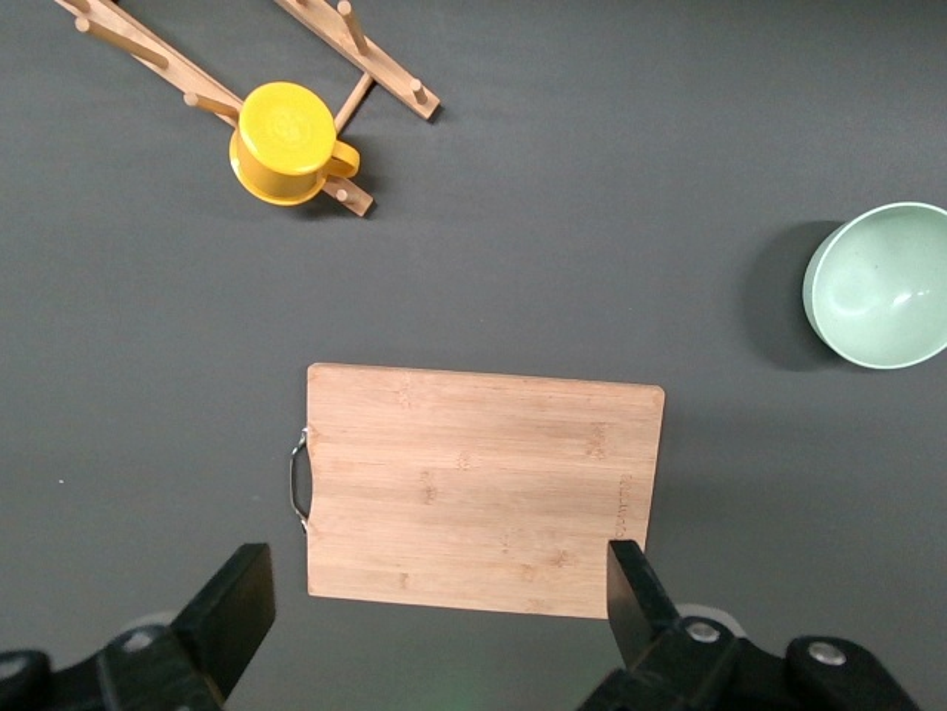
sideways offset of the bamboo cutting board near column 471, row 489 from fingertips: 0.3 cm right
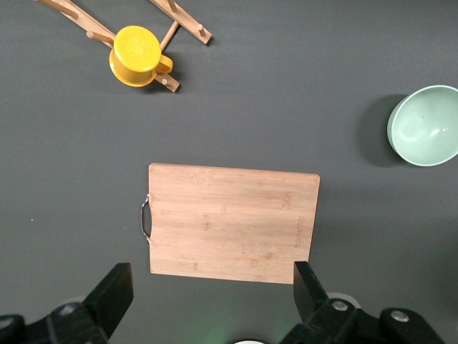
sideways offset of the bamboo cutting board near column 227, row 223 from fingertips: 0.3 cm right
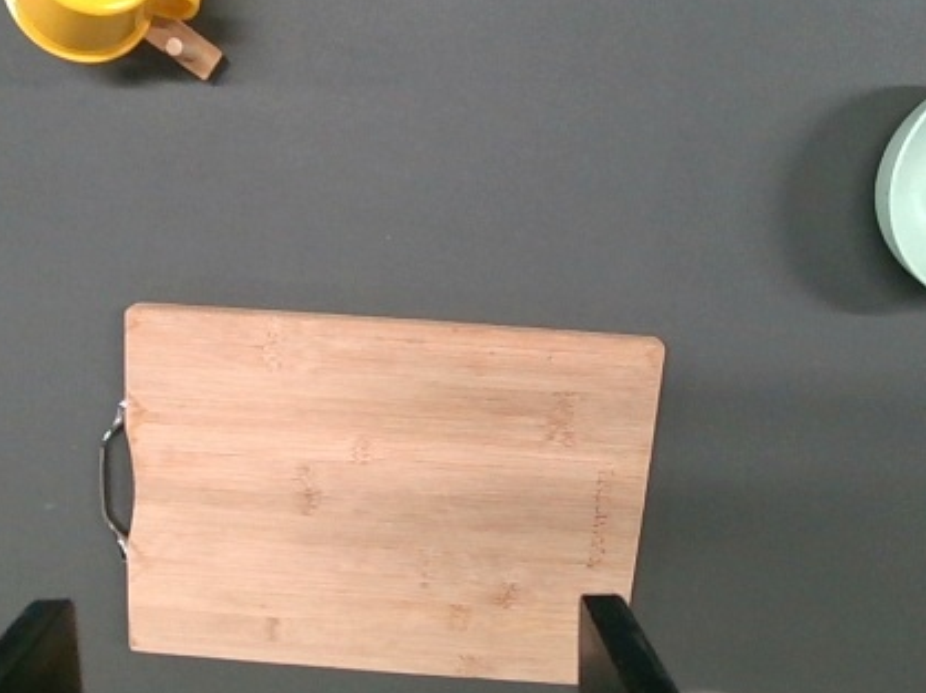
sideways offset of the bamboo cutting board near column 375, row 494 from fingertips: 0.3 cm right
